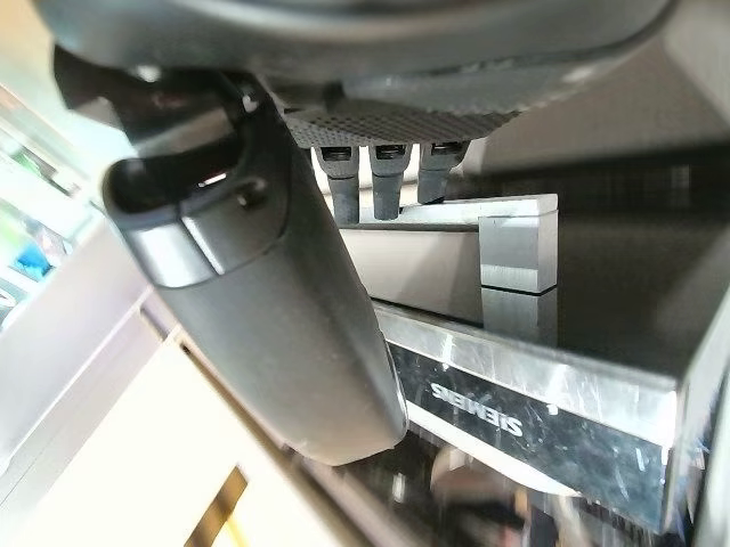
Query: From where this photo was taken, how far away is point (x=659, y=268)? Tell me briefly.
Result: Looks like 10.8 cm.
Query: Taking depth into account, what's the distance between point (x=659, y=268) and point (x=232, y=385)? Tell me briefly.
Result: roughly 12.9 cm
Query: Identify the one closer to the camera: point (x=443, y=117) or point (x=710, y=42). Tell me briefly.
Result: Should be point (x=443, y=117).
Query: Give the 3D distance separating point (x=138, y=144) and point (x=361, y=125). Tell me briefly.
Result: Straight line: 3.9 cm.
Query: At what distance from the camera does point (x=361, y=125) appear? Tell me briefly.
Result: Maybe 6.9 cm.
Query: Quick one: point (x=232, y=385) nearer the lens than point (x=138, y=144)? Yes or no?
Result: no
